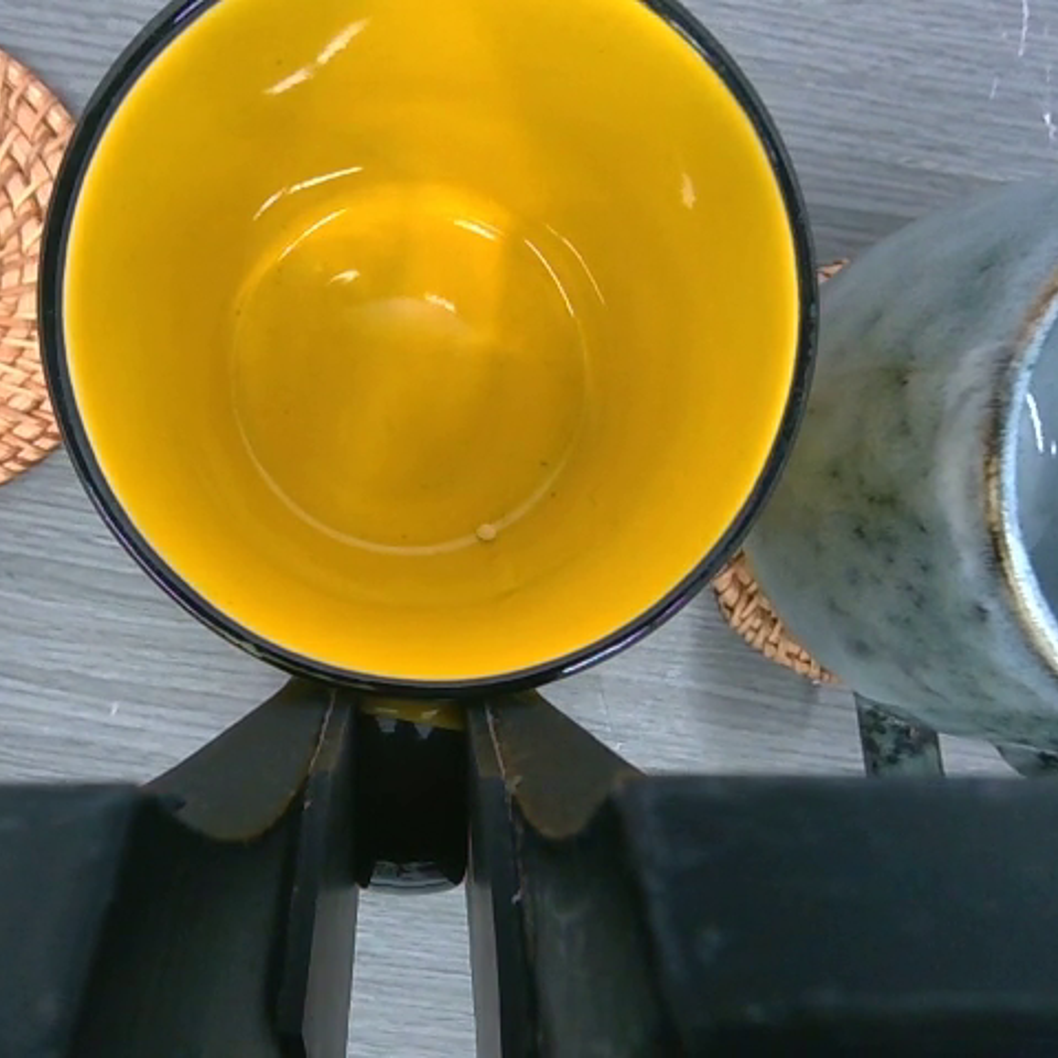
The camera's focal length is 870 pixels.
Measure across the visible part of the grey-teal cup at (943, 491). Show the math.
Physical size ≈ 8.2 cm
Endpoints: (943, 214), (943, 730)
Size in the image = 730 − 214 = 516 px
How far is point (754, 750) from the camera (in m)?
0.206
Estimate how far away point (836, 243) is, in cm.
19.7
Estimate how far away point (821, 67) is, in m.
0.193
